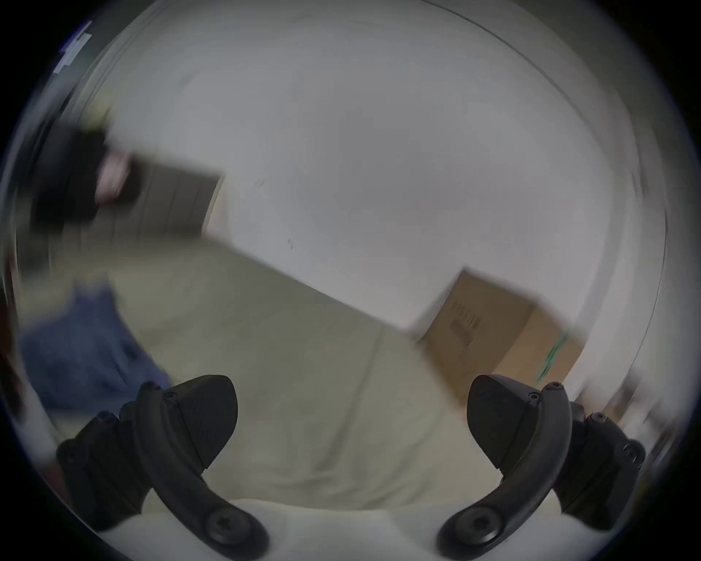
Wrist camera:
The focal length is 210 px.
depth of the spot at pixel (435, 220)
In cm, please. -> Approx. 101.7 centimetres
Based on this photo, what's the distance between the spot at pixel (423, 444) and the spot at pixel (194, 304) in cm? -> Approx. 75.5 centimetres
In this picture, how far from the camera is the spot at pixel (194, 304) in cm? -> Approx. 53.5 centimetres
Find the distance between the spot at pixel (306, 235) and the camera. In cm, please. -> Approx. 107.1 centimetres
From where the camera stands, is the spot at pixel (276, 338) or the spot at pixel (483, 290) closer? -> The spot at pixel (276, 338)
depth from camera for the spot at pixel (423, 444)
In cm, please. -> Approx. 37.1 centimetres
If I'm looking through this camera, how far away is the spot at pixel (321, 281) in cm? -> Approx. 112.8 centimetres
